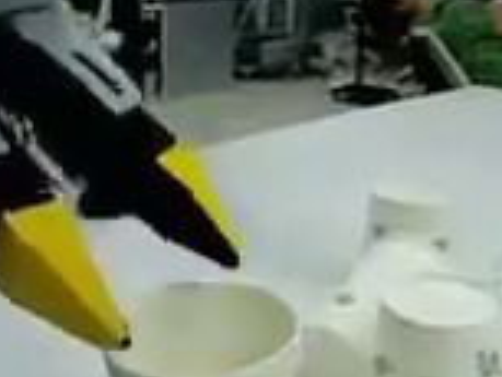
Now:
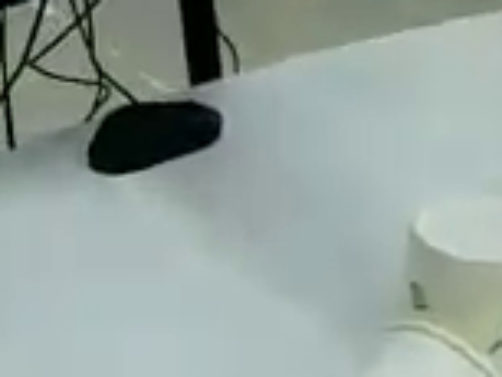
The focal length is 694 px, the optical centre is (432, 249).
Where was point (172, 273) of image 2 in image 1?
[180, 271]
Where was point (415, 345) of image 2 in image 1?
[390, 247]
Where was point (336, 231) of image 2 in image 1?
[288, 244]
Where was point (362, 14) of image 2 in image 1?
[204, 134]
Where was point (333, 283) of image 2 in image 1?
[297, 269]
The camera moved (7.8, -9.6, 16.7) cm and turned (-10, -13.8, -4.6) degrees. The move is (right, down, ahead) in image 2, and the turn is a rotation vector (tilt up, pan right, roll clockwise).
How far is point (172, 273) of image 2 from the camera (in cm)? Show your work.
Match in image 1: (180, 271)
Lens distortion: too large to triangulate
Depth by eye ~ 35.6 cm
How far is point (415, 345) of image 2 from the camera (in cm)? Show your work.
Match in image 1: (390, 247)
Lens distortion: small
With the camera's turn undone = (390, 247) rotated by (10, 13.8, 4.6) degrees = (565, 127)
Disparity in y = 127 - 345 = -218 px
Pixels from centre = 127 - 249 = -122 px
Depth = (focal length * move down - pixels from centre * move ahead) / disparity = (694 * (-9.6) - (-122) * 16.7) / (-218) = (-6662.4 - (-2037.4)) / (-218) = -4625 / (-218) = 21.2 cm
